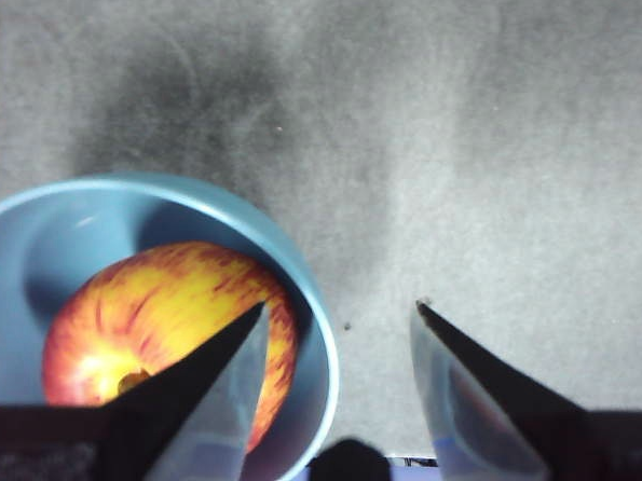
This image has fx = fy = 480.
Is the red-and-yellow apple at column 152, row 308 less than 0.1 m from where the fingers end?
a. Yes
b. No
a
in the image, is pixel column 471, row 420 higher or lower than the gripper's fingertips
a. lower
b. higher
a
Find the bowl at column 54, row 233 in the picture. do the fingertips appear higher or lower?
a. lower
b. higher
a
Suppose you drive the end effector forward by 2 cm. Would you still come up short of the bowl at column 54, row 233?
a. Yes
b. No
a
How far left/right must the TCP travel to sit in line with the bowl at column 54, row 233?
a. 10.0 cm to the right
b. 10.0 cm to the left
b
